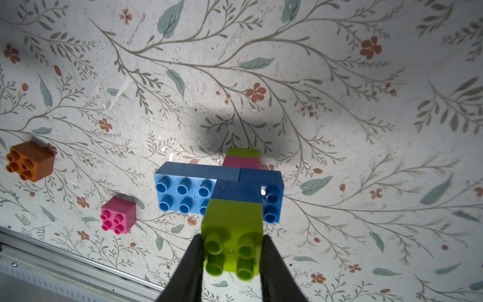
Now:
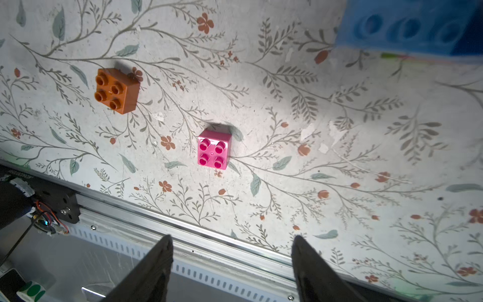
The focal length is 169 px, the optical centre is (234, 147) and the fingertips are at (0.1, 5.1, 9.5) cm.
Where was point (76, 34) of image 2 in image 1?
out of view
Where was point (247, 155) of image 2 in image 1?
[150, 220]
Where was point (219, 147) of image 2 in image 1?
[117, 219]
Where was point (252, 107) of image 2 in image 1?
[149, 186]
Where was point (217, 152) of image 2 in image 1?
[115, 222]
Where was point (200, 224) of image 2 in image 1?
[117, 268]
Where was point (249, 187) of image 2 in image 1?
[155, 243]
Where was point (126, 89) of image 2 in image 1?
[36, 165]
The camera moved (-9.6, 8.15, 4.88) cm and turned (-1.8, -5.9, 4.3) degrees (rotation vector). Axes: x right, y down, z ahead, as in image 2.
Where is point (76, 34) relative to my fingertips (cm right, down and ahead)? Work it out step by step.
In image 1: out of view, so can't triangulate
Estimated depth ≈ 17.2 cm
Right of the camera ≈ -16.1 cm
Down from the camera ≈ -10.8 cm
From the fingertips = (right, down, depth) - fingertips = (-16.1, -10.8, 17.2) - (0.1, 5.1, 9.5) = (-16.2, -15.9, 7.7) cm
Between the fingers? no
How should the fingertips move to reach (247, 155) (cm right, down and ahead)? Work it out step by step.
In image 1: (150, 220)
Lens distortion: small
With the camera's turn undone = (150, 220) rotated by (1.8, 5.9, -4.3) degrees = (177, 216)
Parallax in x = 177 - 247 = -70 px
Pixels from centre = 177 - 234 = -57 px
Depth = (focal length * move right - pixels from centre * move ahead) / parallax = (169 * (-9.6) - (-57) * 4.88) / (-70) = (-1622.4 - (-278.16)) / (-70) = -1344.24 / (-70) = 19.2 cm
Right of the camera = (x - centre x) * depth / focal length = (247 - 234) * 19.2 / 169 = 1.5 cm
Down from the camera = (y - centre y) * depth / focal length = (155 - 147) * 19.2 / 169 = 0.9 cm
From the fingertips = (right, down, depth) - fingertips = (1.5, 0.9, 19.2) - (0.1, 5.1, 9.5) = (1.4, -4.2, 9.7) cm
Between the fingers? no
